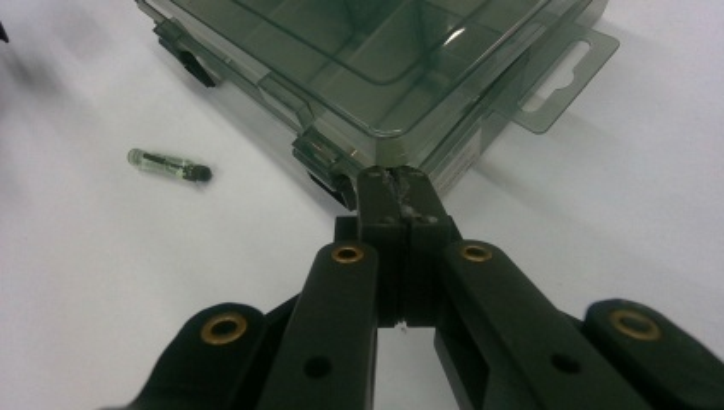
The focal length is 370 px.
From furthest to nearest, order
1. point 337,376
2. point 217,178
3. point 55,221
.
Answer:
point 55,221
point 217,178
point 337,376

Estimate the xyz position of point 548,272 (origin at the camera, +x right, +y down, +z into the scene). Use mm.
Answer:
(66, 24, 129)

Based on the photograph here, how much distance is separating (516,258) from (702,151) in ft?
0.247

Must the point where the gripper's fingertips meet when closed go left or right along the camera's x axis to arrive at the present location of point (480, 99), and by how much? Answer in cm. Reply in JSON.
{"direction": "right", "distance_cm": 2.8}

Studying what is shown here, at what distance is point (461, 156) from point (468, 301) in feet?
0.250

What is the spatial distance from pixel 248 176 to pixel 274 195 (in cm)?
1.9

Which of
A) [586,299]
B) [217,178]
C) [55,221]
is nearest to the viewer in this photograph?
[586,299]

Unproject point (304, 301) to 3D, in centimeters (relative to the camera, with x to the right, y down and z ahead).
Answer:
(-1.0, 1.6, 6.3)

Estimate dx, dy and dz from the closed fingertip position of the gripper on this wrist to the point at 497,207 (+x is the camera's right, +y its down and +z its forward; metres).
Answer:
(0.044, -0.005, 0.030)

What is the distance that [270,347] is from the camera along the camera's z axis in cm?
6.1

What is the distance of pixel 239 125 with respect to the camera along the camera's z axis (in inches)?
7.66

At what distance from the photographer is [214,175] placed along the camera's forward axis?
7.34 inches

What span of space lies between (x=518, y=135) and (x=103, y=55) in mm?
273

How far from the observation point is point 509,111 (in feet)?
0.384

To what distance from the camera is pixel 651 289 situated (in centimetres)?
11.9

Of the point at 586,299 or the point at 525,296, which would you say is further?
the point at 586,299

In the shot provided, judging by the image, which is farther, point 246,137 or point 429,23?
point 246,137

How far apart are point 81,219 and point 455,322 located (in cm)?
21.5

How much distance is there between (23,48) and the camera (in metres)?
0.287

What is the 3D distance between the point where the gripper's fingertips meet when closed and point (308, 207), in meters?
0.062

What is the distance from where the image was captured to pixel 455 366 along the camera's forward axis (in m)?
0.073

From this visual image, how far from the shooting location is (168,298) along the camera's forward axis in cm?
16.7

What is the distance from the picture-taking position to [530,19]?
0.118 metres

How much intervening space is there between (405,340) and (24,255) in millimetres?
214

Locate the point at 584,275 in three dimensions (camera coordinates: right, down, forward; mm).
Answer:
(76, 24, 126)

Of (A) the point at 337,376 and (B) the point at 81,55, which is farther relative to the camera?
(B) the point at 81,55

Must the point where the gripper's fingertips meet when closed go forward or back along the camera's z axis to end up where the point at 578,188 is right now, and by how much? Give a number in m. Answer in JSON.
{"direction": "forward", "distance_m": 0.025}
